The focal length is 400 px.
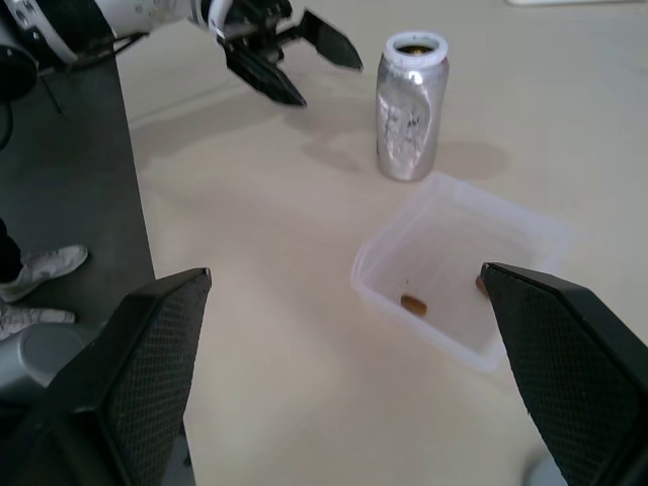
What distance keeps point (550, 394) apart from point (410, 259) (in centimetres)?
21.9

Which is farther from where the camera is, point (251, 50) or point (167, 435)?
point (251, 50)

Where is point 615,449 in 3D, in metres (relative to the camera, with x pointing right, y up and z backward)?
(0.044, -0.031, -0.059)

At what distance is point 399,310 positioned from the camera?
0.260 m

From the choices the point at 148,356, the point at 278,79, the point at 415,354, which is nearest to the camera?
the point at 148,356

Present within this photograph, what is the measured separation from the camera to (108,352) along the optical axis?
0.205 ft

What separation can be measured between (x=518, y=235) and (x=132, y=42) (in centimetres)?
35.9

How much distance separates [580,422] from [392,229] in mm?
248

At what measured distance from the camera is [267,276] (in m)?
0.293

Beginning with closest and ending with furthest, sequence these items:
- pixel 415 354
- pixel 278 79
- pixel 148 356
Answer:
1. pixel 148 356
2. pixel 415 354
3. pixel 278 79

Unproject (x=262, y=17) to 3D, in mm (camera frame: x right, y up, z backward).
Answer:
(-44, 176, -314)

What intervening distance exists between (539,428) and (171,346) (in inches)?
2.86

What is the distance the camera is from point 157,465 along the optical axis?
67mm

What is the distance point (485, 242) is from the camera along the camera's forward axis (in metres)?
0.292

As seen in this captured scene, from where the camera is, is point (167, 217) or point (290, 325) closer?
point (290, 325)

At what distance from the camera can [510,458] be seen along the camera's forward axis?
198 millimetres

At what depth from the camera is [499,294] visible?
0.096m

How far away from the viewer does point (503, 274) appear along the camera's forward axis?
94 mm

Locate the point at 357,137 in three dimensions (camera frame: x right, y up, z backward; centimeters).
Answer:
(3.9, 10.2, -39.5)

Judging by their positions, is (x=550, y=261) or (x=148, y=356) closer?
(x=148, y=356)

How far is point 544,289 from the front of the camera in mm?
78
